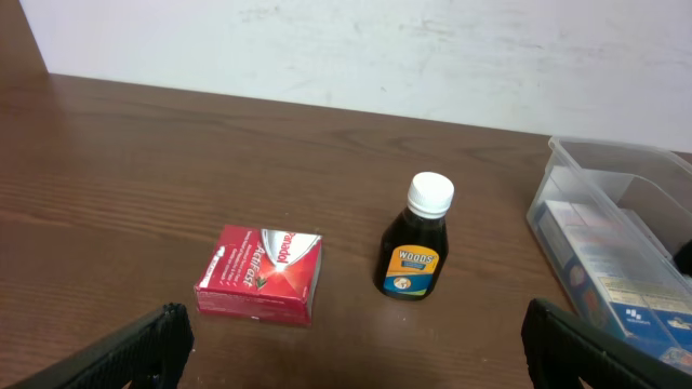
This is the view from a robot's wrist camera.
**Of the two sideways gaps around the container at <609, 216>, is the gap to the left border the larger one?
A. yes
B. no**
A

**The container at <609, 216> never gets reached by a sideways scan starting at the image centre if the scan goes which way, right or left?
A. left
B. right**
A

